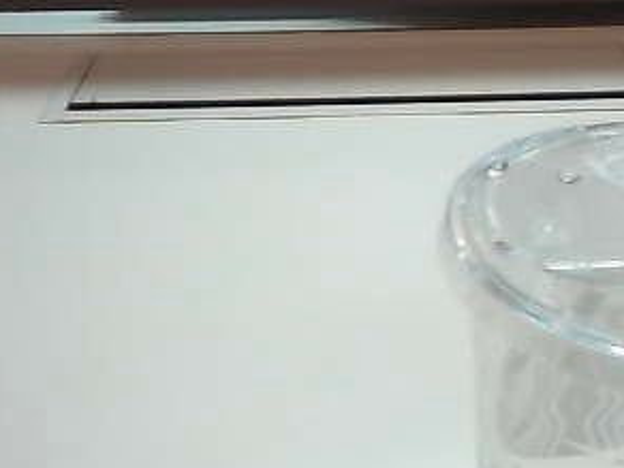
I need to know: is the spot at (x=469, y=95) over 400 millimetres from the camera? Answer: yes
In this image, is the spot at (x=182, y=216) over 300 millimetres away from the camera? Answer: yes
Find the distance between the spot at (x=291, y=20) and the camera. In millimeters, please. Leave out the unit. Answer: 715
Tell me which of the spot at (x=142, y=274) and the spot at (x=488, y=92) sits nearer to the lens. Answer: spot at (x=142, y=274)
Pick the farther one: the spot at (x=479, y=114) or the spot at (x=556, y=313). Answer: spot at (x=479, y=114)
